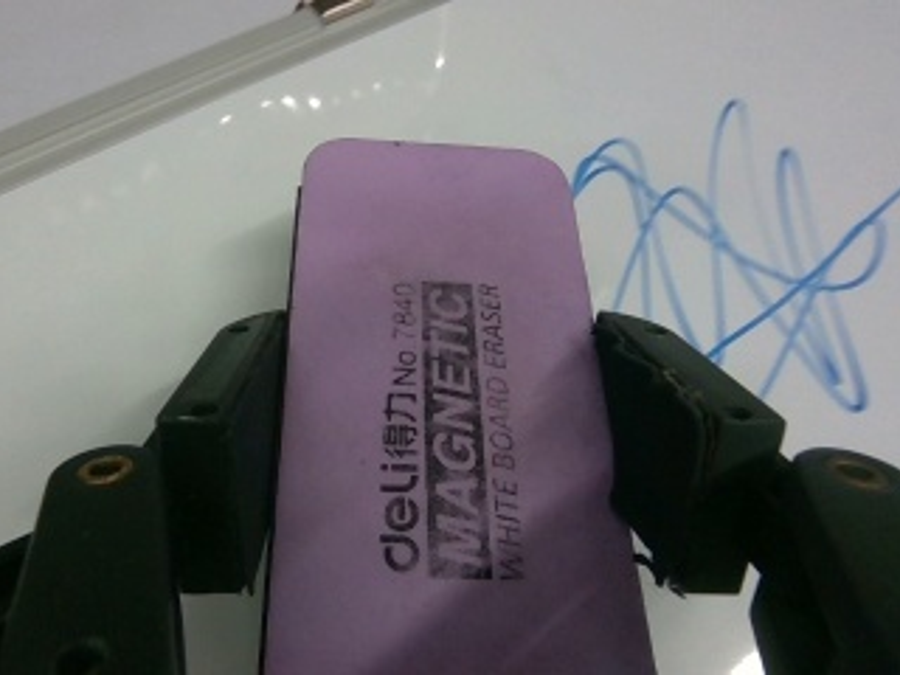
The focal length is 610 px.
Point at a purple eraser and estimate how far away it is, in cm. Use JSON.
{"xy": [454, 569], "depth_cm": 7.5}
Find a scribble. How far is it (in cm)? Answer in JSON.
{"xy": [794, 277], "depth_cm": 14.5}
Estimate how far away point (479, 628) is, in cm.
7.2
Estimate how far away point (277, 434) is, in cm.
8.2
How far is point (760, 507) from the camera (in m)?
0.066
